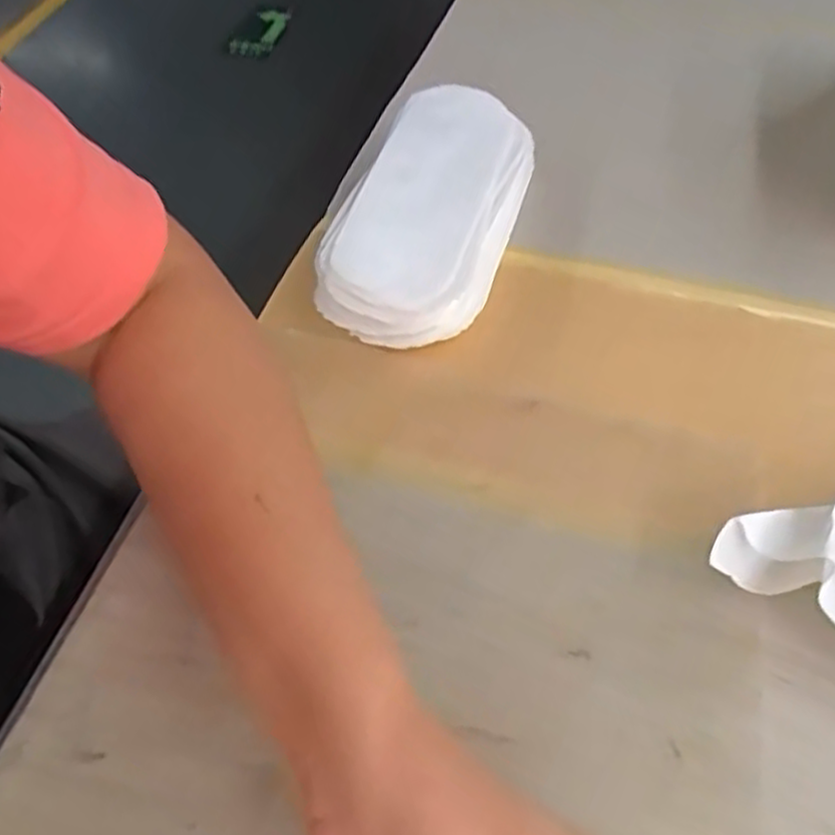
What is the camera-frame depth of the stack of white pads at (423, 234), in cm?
46.5
